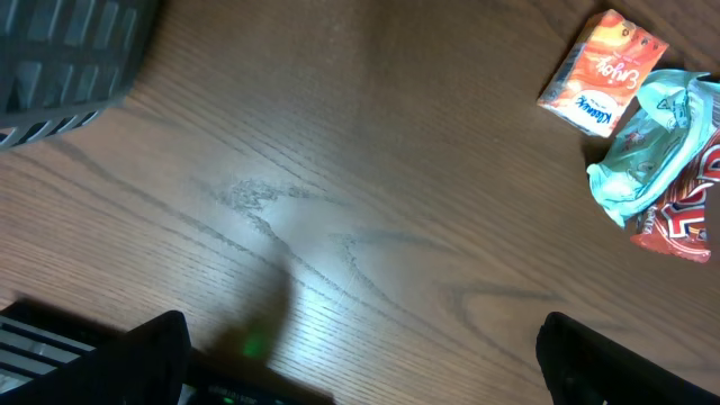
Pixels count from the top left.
gripper-frame offset to the teal packet ... Right by 22.7 centimeters / up by 0.2 centimeters / forward by 19.3 centimeters.
required lateral move for the orange box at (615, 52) ... Right.
TCP approach offset of the orange box ... 20.2 centimeters.
